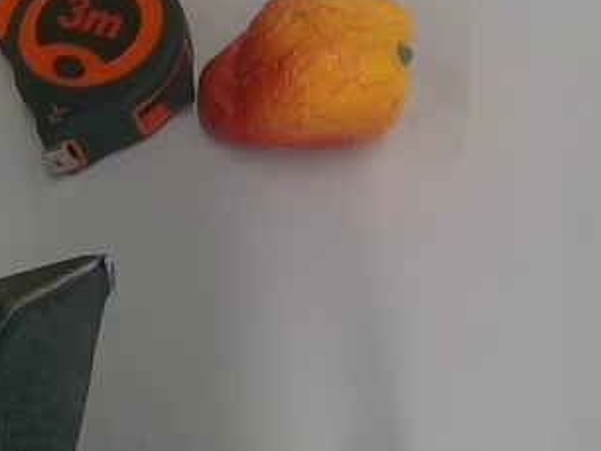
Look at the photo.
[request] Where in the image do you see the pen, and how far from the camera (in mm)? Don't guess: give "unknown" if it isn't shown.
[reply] unknown
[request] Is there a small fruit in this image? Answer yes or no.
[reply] yes
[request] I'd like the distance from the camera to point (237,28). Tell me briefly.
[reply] The depth is 269 mm.
